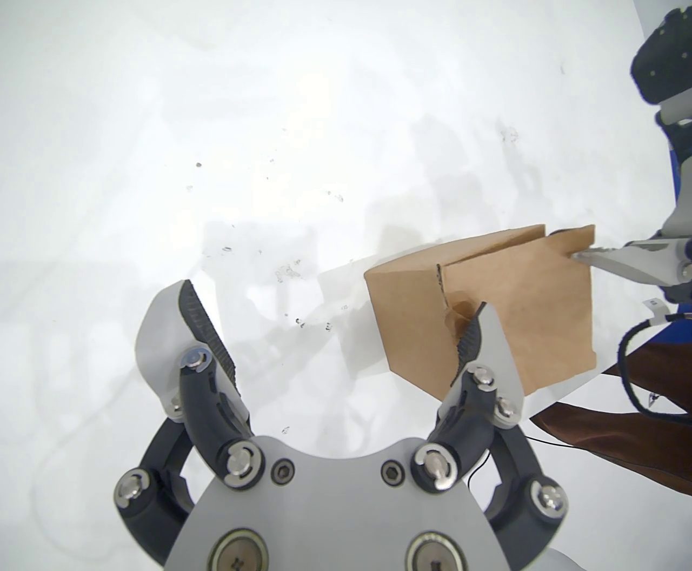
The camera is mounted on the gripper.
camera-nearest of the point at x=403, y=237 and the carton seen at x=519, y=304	carton seen at x=519, y=304
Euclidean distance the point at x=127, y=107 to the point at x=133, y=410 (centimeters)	17.6
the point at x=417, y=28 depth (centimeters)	19.7
